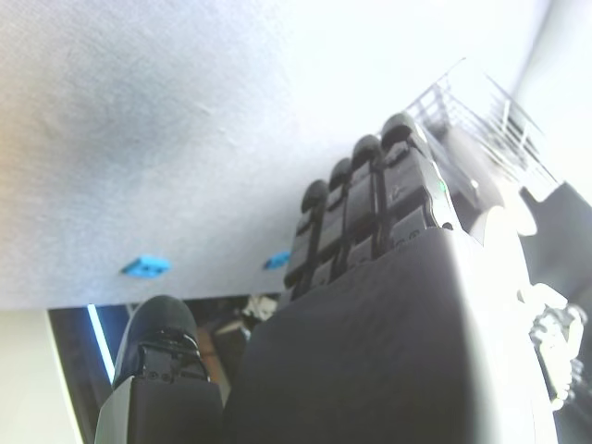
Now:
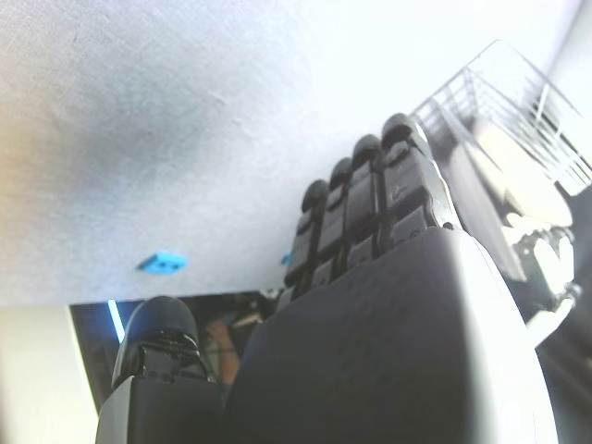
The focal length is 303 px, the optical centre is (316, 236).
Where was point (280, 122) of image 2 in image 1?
[263, 132]
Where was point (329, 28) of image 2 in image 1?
[308, 47]
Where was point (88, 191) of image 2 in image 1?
[75, 195]
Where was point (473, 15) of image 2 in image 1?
[442, 36]
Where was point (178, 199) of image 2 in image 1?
[162, 204]
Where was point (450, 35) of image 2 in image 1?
[421, 54]
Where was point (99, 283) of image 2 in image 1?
[82, 287]
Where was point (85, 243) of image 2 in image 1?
[70, 247]
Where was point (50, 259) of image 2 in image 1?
[34, 262]
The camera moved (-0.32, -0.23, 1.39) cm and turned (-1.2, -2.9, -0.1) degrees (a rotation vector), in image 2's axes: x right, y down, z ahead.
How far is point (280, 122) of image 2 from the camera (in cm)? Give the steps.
In image 1: (263, 132)
Lens distortion: small
Corrected for the turn = (263, 132) rotated by (1.2, 2.9, 0.1) degrees = (279, 126)
Parallax in y = 126 - 122 = 4 px, too small to triangulate
Estimated depth ≈ 24.7 cm
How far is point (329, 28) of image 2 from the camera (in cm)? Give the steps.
In image 1: (308, 47)
Lens distortion: small
Corrected for the turn = (308, 47) rotated by (1.2, 2.9, 0.1) degrees = (324, 38)
Parallax in y = 38 - 28 = 10 px
Pixels from centre = 38 - 236 = -198 px
Depth = (focal length × move down - pixels from centre × move ahead) / parallax = (303 × (-0.23) - (-198) × 1.39) / 10 = (-69.69 - (-275.22)) / 10 = 205.53 / 10 = 20.6 cm
